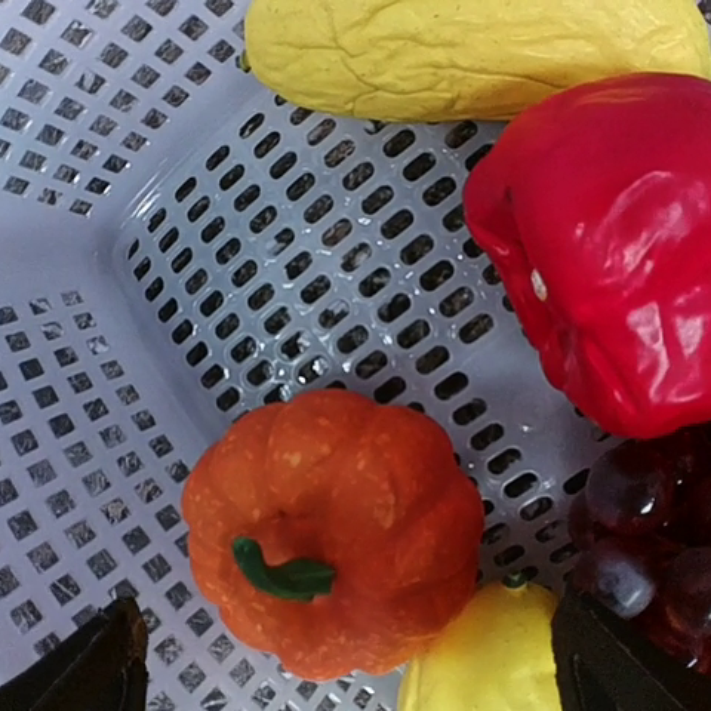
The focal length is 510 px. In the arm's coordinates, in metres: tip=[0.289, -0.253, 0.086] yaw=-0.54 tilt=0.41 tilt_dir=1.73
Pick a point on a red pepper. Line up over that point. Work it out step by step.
Red pepper: pixel (646, 208)
Going straight down, the gripper lands at: (364, 599)
Offset right in the image ≈ 0.049 m
Offset up in the image ≈ 0.078 m
Image right, in the arm's axes = (cos(yaw), sin(yaw)) = (cos(-0.54), sin(-0.54)) = (0.858, -0.514)
Image up, in the arm's axes = (-sin(yaw), cos(yaw)) = (0.514, 0.858)
Move = offset right × image right + offset up × image up = 0.049 × (0.858, -0.514) + 0.078 × (0.514, 0.858) = (0.082, 0.042) m
Goal = tip + move = (0.289, -0.253) + (0.082, 0.042) = (0.371, -0.211) m
Length of the move = √(0.082² + 0.042²) = 0.092 m
Lined up before moving (within 0.02 m)? 0.092 ≥ 0.02, so no
